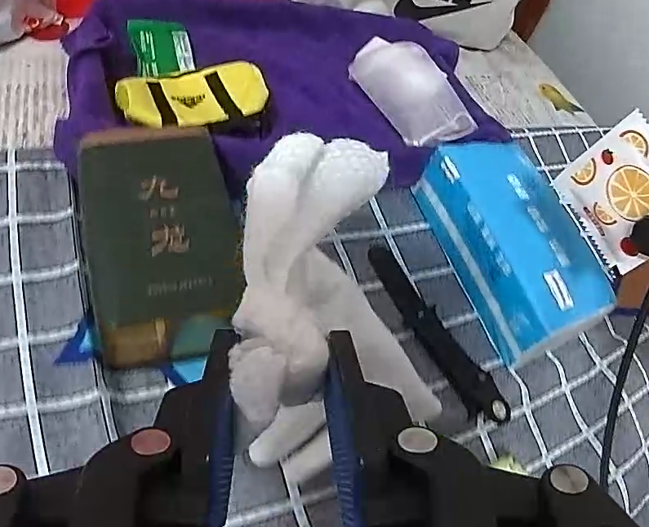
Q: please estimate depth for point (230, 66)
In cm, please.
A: Close to 36.3 centimetres.
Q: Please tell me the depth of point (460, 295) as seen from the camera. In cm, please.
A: It's about 35.3 centimetres away.
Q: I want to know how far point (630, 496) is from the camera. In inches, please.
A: 11.2 inches from the camera.
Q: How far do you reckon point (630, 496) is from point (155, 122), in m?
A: Approximately 0.427 metres.
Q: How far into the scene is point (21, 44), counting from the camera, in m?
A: The depth is 0.357 metres.
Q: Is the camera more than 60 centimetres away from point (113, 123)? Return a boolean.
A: false
